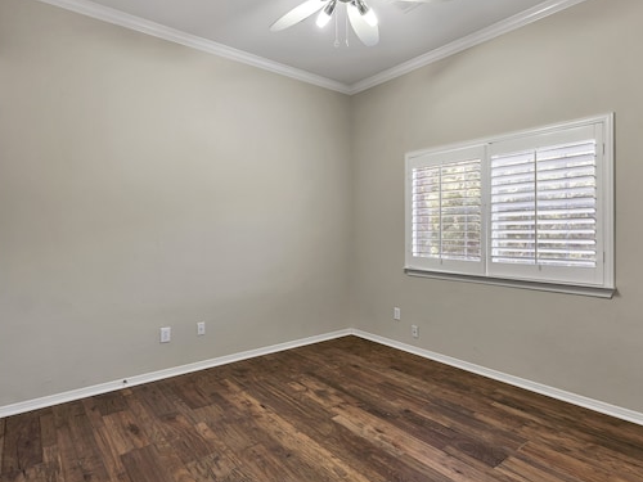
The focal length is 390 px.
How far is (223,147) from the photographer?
3.69 metres

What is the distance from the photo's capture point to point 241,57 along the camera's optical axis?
12.2ft

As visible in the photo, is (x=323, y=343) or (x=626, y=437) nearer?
(x=626, y=437)

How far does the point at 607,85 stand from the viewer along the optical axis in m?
2.53

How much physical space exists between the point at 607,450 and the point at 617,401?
1.76ft

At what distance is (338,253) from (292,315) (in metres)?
0.91

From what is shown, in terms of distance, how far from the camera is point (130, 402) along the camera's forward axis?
2.95 meters

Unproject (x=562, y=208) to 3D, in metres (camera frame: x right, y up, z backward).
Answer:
(1.76, 0.23, -2.75)

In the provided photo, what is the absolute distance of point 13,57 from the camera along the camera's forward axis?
8.88 feet

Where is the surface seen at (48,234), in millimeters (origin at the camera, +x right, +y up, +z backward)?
(-1937, 50, -2870)

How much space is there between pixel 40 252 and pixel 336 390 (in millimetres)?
2378

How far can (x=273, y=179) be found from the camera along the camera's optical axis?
13.3 ft

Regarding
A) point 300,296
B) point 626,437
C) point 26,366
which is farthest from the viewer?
point 300,296

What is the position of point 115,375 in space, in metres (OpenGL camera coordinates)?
(-1.62, -1.06, -3.19)

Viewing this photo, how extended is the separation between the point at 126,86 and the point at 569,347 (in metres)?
3.94

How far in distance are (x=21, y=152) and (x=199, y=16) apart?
64.3 inches

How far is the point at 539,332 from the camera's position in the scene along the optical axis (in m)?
2.97

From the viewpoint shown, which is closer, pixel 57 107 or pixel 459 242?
pixel 57 107

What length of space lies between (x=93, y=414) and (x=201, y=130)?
7.74 feet

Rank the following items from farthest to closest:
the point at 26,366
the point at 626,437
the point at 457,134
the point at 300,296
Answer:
the point at 300,296 > the point at 457,134 > the point at 26,366 > the point at 626,437

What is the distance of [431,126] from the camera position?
146 inches

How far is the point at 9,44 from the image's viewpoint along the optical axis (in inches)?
106

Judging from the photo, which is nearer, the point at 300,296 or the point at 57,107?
the point at 57,107
